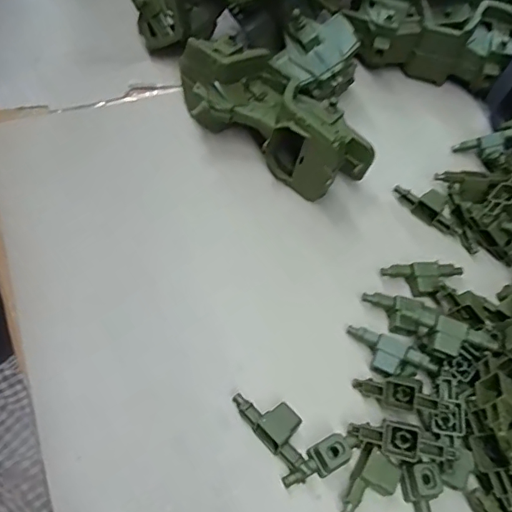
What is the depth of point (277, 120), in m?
0.40
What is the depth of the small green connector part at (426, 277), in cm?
40.0
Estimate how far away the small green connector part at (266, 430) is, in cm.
32.9
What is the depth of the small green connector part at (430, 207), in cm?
44.0
